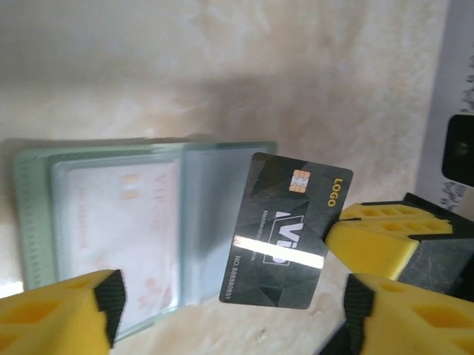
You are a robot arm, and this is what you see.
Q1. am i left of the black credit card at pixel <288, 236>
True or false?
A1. true

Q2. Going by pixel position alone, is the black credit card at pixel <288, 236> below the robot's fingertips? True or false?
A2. false

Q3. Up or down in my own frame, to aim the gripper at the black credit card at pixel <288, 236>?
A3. down

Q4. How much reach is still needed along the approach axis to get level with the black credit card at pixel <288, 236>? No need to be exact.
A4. 5 cm

